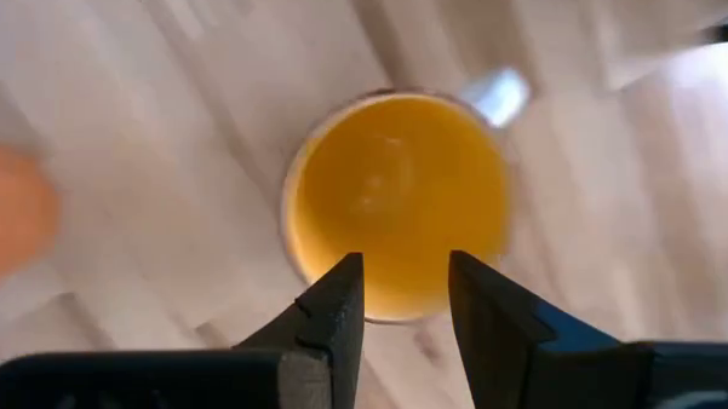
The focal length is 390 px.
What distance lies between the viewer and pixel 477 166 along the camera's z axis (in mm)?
147

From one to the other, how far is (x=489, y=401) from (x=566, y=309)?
23.4 centimetres

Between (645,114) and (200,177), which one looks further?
(645,114)

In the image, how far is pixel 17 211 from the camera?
0.614 feet

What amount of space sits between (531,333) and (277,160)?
0.189m

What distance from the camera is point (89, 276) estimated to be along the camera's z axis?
0.232 meters

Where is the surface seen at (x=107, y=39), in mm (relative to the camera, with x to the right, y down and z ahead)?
(-134, -86, 205)

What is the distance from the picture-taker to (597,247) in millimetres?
268

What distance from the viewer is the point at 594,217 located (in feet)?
0.860

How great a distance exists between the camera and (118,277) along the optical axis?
23.4cm

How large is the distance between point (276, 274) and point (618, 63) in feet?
0.821

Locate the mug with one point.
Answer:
[394,201]

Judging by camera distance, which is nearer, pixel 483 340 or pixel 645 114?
pixel 483 340

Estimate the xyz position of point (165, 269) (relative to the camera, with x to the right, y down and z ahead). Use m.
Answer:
(-0.118, 0.039, 0.236)

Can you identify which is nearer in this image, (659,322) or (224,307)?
(224,307)

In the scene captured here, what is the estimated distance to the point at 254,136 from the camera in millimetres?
225

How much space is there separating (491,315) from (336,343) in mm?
32

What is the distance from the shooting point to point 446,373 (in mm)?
276
